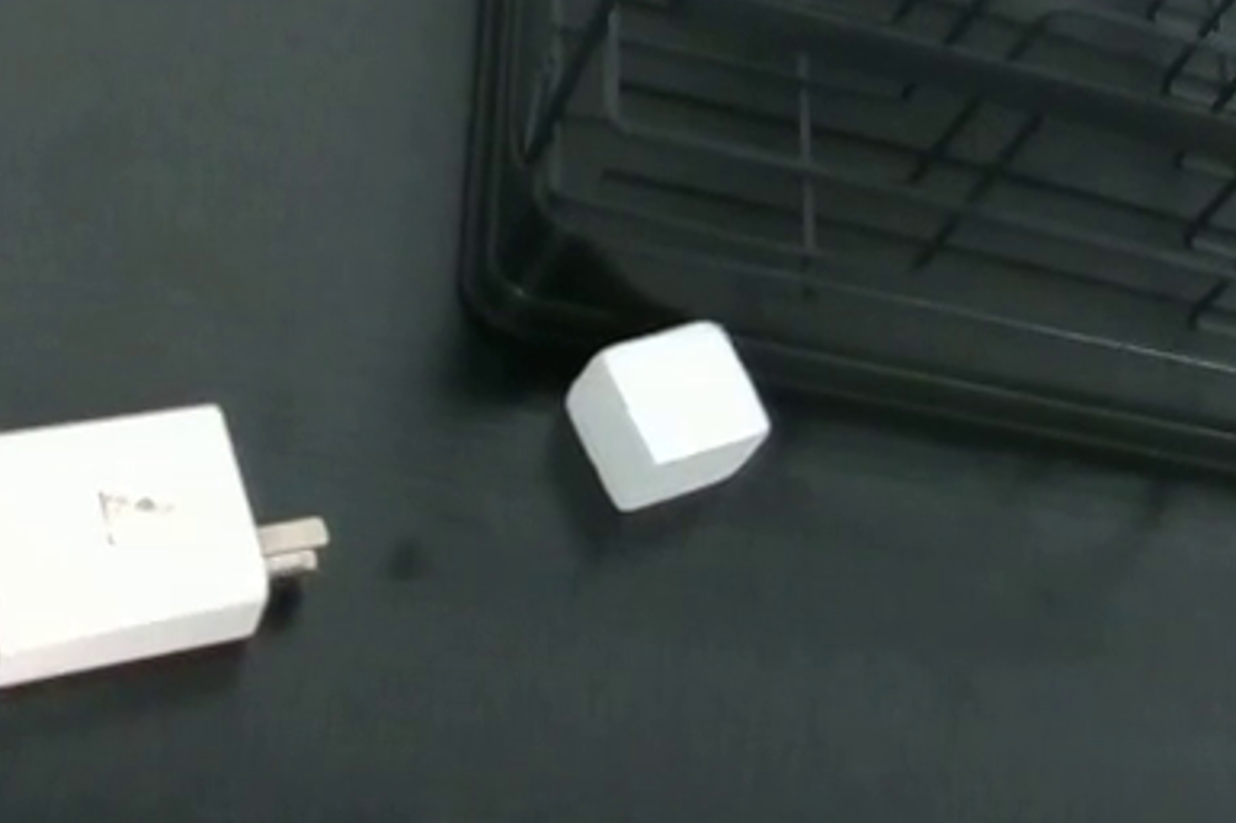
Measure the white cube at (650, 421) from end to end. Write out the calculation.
Physical size ≈ 4.5 cm
Edges: (583, 452), (750, 376)
Size in pixels = √((750 - 583)² + (452 - 376)²) = 183 px
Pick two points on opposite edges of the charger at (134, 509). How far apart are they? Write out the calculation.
Physical size ≈ 5.0 cm
Edges: (116, 417), (164, 656)
Size in pixels = √((164 - 116)² + (656 - 417)²) = 244 px
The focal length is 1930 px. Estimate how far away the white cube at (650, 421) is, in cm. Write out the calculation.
Distance = focal length · physical size / size in pixels = 1930 · 4.5 / 183 = 47.5 cm
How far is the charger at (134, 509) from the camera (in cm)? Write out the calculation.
Distance = focal length · physical size / size in pixels = 1930 · 5.0 / 244 = 39.5 cm
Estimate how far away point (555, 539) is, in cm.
46.4
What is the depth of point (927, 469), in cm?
52.3
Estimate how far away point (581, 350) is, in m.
0.496
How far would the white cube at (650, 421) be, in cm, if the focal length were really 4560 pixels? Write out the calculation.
Distance = focal length · physical size / size in pixels = 4560 · 4.5 / 183 = 112.1 cm
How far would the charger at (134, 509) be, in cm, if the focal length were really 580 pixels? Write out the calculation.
Distance = focal length · physical size / size in pixels = 580 · 5.0 / 244 = 11.9 cm
